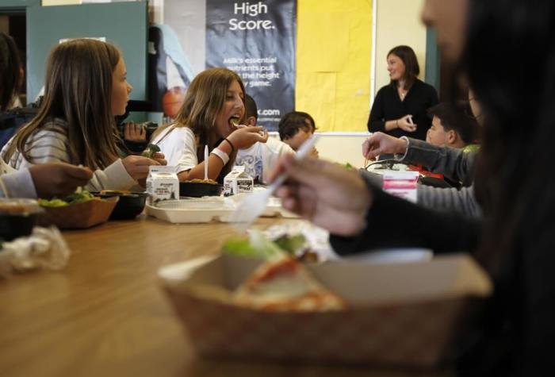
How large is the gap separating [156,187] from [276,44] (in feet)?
11.1

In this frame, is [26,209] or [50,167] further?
[50,167]

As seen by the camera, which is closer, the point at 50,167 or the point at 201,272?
the point at 201,272

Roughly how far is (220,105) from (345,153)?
1803 mm

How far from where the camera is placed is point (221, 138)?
3.23 metres

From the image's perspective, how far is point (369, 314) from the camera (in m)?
0.40

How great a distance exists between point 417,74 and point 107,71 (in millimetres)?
2787

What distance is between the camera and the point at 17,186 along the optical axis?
49.8 inches

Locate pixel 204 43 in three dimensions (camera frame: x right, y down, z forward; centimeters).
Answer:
(-62, -122, 493)

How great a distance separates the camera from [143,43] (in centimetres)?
468

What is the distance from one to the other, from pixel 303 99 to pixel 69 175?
357 cm

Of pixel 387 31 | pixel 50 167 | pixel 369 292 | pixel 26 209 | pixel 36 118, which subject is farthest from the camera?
pixel 387 31

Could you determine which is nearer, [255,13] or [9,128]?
[9,128]

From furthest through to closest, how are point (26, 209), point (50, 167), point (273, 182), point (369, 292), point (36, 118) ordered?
point (36, 118) > point (50, 167) > point (26, 209) > point (273, 182) > point (369, 292)

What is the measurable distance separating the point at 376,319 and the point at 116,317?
28 cm

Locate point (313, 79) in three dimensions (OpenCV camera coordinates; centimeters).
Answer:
(29, -87, 469)

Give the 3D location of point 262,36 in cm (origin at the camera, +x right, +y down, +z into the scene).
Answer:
(-13, -125, 481)

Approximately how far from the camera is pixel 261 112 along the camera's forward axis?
15.9ft

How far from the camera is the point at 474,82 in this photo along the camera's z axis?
524 mm

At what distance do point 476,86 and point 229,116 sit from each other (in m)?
2.62

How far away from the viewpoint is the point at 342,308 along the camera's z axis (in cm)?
41

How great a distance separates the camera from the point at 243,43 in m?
4.88

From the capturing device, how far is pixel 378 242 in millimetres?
712
